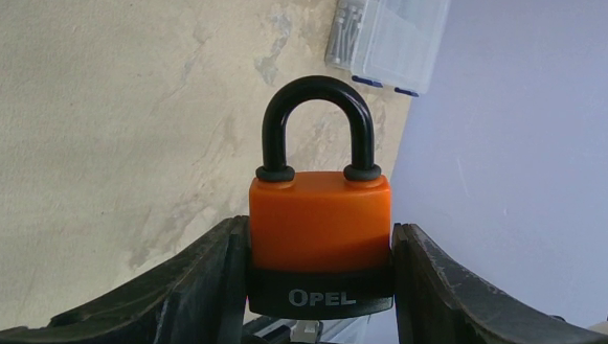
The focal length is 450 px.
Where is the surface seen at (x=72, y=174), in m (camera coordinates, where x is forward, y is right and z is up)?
(0.256, -0.125, -0.001)

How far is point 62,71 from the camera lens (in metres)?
0.23

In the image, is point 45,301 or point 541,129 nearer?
point 45,301

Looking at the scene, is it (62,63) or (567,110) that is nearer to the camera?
(62,63)

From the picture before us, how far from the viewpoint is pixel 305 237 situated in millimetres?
127

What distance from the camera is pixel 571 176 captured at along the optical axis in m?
0.60

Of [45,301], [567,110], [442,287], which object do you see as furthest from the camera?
[567,110]

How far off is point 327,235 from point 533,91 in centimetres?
60.3

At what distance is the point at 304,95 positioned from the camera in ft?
0.40

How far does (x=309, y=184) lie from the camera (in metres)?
0.13

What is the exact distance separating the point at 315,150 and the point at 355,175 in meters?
0.34

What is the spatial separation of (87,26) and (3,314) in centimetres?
15.5

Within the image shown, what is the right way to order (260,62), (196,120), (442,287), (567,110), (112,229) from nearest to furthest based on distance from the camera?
(442,287) → (112,229) → (196,120) → (260,62) → (567,110)

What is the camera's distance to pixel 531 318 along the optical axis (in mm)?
69

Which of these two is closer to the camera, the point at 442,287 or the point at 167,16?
the point at 442,287

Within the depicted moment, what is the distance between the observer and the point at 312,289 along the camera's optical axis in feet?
0.42

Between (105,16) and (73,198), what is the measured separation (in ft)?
0.33

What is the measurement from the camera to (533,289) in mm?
629

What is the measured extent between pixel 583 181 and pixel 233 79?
1.680ft

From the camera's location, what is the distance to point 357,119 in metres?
0.12

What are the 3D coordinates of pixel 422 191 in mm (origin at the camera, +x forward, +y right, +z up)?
(710, 191, -32)

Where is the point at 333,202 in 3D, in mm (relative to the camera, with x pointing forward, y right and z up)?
(126, 8, -8)

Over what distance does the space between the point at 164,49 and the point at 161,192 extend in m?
0.10
